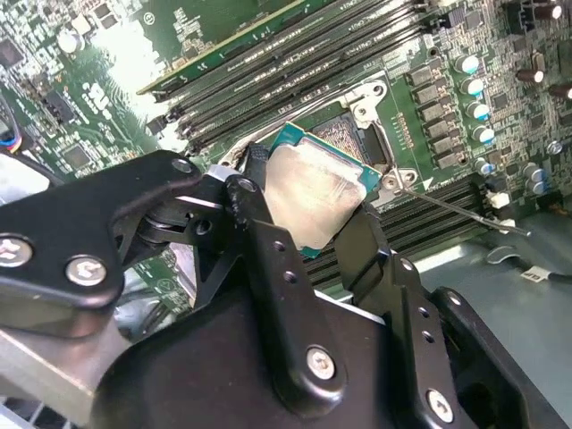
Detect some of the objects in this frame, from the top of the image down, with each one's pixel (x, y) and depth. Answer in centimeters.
- green motherboard: [442, 92], 18.9 cm
- black cable: [54, 180], 20.1 cm
- black cable: [517, 261], 21.0 cm
- black cable: [143, 293], 27.4 cm
- black cable: [160, 311], 27.5 cm

